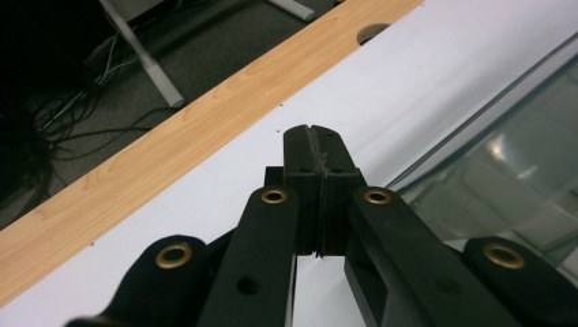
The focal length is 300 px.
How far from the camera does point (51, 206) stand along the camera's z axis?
295mm

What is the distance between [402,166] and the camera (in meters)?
0.225

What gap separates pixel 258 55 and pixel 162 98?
0.494 m

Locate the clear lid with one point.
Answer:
[506, 164]

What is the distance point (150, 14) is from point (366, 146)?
1.914 m

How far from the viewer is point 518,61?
0.259m

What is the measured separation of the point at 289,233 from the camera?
0.212ft

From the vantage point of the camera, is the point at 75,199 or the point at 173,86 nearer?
the point at 75,199

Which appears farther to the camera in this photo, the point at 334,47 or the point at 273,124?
the point at 334,47

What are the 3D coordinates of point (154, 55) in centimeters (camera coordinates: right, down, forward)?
(-72.2, -58.5, 158.3)

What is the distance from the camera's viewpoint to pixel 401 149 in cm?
23.3

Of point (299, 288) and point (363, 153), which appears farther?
point (363, 153)

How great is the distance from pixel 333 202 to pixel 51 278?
0.258 meters

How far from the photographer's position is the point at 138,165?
0.303 meters

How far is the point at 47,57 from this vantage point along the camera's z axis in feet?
3.832

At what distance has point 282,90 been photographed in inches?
12.67

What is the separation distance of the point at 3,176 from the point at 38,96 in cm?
69.6

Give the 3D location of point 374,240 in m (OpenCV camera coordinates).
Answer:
(0.019, 0.017, 0.065)
